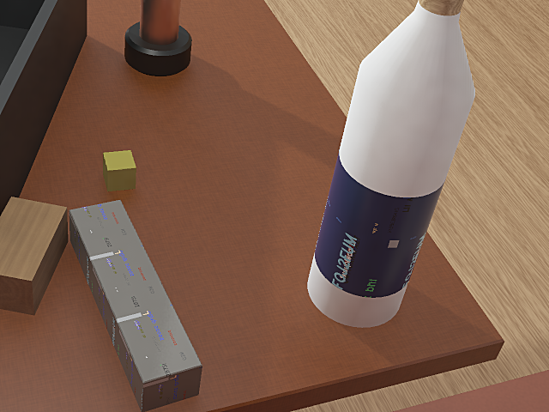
Q1. Order the cube seen at (119, 170) and the spot at pixel (180, 335) by distance to the camera: which is closest?
A. the cube seen at (119, 170) B. the spot at pixel (180, 335)
A1. B

Q2. Would the bottle seen at (392, 166) be more than 480 mm from the camera in this shot?
A. No B. Yes
A2. B

Q3. I want to know how far the spot at pixel (76, 255) is from the camera.
A. 1455 mm B. 758 mm
A3. B

